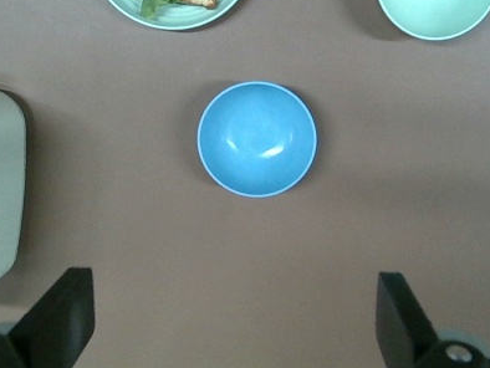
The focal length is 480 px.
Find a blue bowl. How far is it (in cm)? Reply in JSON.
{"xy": [258, 134], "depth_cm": 59.4}
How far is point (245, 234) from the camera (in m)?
0.622
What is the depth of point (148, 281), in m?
0.634
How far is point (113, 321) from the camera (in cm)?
64.4
